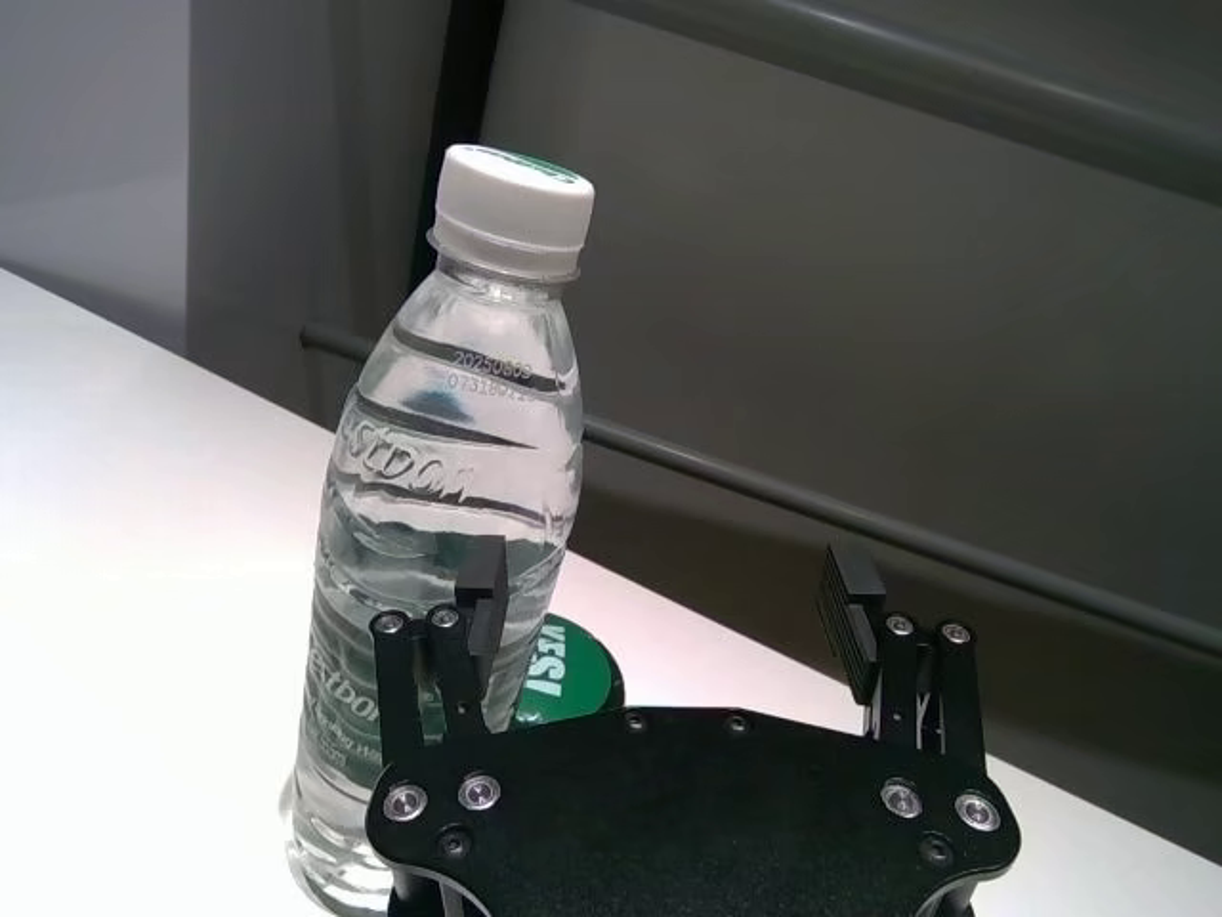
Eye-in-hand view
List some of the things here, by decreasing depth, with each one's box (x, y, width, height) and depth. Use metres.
1. green round container: [512, 615, 112, 113]; 0.305 m
2. clear plastic water bottle: [286, 145, 308, 770]; 0.159 m

